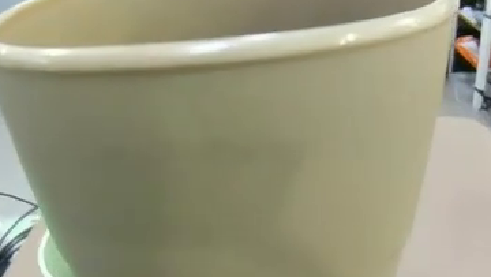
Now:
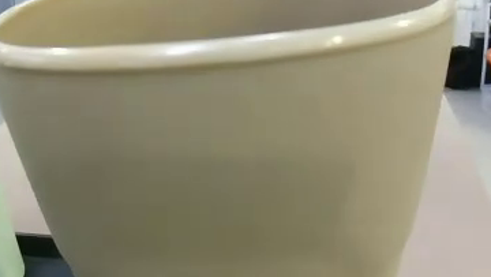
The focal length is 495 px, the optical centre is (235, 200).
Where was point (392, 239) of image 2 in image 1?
on the gripper
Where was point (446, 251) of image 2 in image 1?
out of view
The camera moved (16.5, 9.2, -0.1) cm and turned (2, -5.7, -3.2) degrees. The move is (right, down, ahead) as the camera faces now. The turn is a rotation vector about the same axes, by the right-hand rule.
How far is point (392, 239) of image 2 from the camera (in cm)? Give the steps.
In image 1: it moves with the camera, so can't triangulate
Estimated depth ≈ 8.2 cm
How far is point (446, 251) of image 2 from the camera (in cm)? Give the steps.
In image 1: out of view, so can't triangulate
Estimated depth ≈ 34.0 cm
